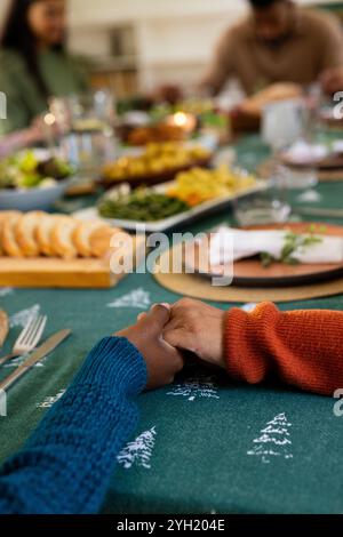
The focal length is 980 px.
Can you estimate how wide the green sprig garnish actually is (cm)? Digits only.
5

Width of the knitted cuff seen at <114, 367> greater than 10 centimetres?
No.

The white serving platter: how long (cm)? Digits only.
36

